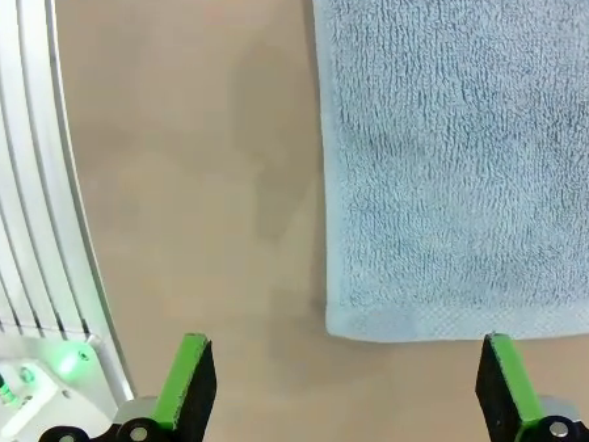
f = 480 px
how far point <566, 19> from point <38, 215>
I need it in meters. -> 0.38 meters
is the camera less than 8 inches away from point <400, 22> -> yes
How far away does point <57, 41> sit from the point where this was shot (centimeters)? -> 16 centimeters
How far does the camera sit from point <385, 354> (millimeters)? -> 186 millimeters
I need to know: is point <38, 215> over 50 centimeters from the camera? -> no
